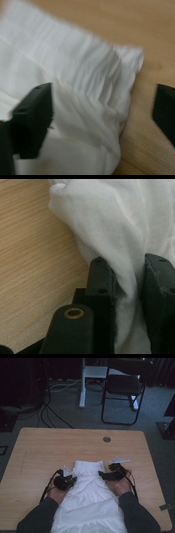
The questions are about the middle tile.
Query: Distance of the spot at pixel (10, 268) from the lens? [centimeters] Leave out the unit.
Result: 12.3
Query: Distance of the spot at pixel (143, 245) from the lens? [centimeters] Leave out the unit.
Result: 10.0
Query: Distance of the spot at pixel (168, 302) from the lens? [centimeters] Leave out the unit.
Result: 7.1
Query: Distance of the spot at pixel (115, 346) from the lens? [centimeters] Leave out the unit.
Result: 8.6
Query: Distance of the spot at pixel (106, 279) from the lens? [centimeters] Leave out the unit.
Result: 8.2
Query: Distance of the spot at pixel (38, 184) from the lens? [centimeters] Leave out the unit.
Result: 15.0
